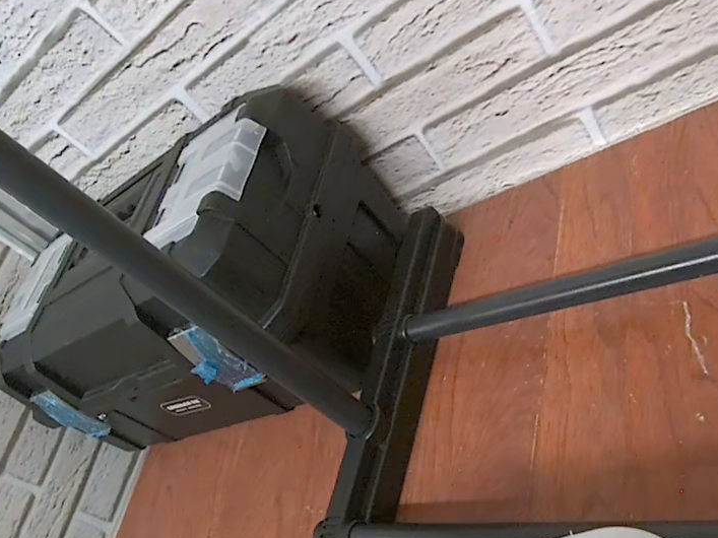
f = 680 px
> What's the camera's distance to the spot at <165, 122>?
697 millimetres
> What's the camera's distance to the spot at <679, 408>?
359 millimetres
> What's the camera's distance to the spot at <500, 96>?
552 millimetres
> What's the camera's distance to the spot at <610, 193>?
503 millimetres
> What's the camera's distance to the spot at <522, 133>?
569 millimetres
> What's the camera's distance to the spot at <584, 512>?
361 millimetres
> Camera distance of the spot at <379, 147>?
626 millimetres
